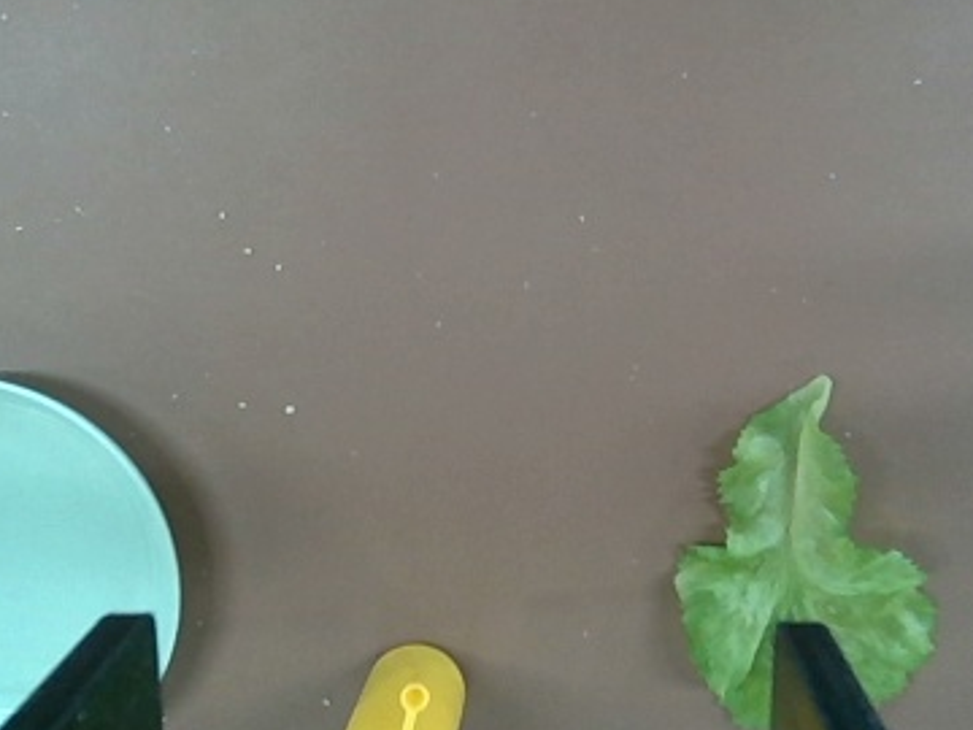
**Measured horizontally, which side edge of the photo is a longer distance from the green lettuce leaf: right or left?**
left

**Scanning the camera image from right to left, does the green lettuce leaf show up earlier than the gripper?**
yes

